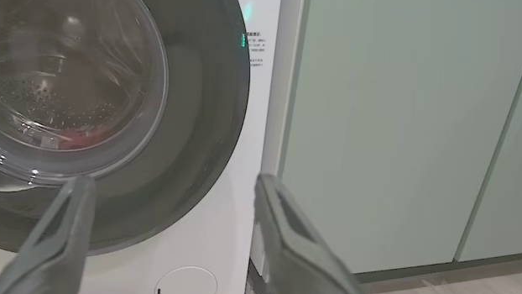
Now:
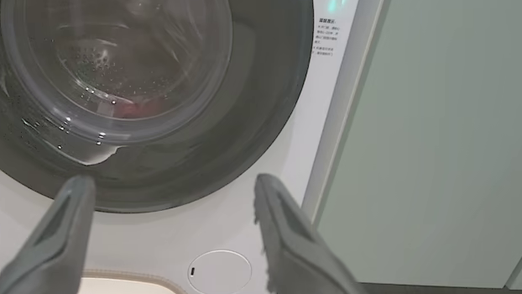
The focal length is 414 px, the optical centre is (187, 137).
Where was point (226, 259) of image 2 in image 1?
[191, 275]
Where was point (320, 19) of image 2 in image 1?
[248, 33]
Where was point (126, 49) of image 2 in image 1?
[65, 79]
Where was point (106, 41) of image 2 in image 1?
[43, 72]
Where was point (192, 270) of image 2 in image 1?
[158, 291]
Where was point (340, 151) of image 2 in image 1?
[284, 155]
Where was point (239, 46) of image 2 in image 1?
[173, 67]
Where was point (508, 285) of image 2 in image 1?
[456, 258]
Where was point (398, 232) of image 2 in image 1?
[349, 223]
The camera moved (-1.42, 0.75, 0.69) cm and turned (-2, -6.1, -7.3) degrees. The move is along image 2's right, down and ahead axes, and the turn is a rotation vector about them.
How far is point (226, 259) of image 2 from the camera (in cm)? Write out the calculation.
Match in image 1: (191, 275)
Lens distortion: small
Without the rotation = (191, 275) rotated by (2, 6.1, 7.3) degrees = (218, 262)
Disparity in x = 218 - 226 = -8 px, too small to triangulate
Estimated depth ≈ 71.9 cm
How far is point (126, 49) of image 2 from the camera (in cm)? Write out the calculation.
Match in image 1: (65, 79)
Lens distortion: small
Without the rotation = (65, 79) rotated by (2, 6.1, 7.3) degrees = (120, 54)
Disparity in x = 120 - 126 = -6 px, too small to triangulate
Estimated depth ≈ 57.7 cm
